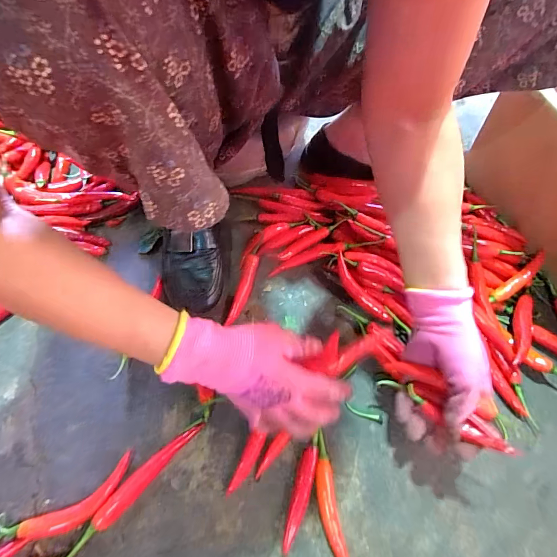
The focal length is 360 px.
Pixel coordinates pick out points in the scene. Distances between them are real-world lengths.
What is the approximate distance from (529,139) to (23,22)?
24.67 inches

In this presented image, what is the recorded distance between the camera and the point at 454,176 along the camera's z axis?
354mm

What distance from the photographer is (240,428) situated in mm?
447

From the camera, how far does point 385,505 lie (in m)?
0.434

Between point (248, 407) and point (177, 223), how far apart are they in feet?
0.641

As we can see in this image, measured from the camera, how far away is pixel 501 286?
545mm

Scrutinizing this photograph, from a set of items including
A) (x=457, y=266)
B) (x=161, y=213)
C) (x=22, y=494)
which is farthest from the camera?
(x=22, y=494)

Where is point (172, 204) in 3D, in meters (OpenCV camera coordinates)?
(-0.071, -0.051, 0.242)

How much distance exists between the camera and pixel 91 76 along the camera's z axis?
6.49 inches

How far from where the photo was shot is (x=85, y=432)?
42.9 centimetres

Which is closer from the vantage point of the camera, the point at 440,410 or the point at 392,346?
the point at 440,410

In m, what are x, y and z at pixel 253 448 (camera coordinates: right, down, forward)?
(-0.030, 0.196, 0.437)

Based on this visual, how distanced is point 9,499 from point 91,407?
0.117m

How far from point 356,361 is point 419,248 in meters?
0.197

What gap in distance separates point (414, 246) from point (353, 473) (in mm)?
273

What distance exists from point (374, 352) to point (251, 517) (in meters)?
0.241

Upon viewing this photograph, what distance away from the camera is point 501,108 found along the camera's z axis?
56.1 centimetres

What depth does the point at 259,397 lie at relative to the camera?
33.1 cm

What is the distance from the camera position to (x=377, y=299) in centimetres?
53.3

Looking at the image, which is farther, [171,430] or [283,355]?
[171,430]

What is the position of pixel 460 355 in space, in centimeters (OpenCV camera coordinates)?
(18.2, 7.6, 37.4)

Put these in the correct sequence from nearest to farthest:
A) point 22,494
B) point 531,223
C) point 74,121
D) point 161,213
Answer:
point 74,121, point 161,213, point 22,494, point 531,223

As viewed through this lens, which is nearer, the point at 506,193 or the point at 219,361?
the point at 219,361
